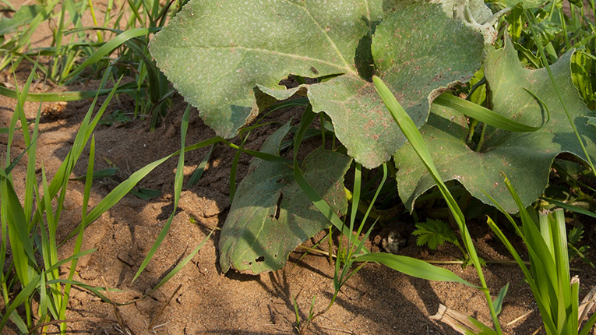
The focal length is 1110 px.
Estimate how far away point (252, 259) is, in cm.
81.9
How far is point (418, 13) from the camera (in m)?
0.797
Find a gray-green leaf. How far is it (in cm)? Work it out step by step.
Position in the image: (279, 210)
Edges: (220, 267), (342, 153)
Span in pixels = √((342 - 220)² + (267 - 153)²) = 167 px
Real span ≈ 12.5 cm
Depth = focal length · real span / span in pixels = 1110 · 12.5 / 167 = 83.1 cm
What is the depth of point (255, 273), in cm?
82.7
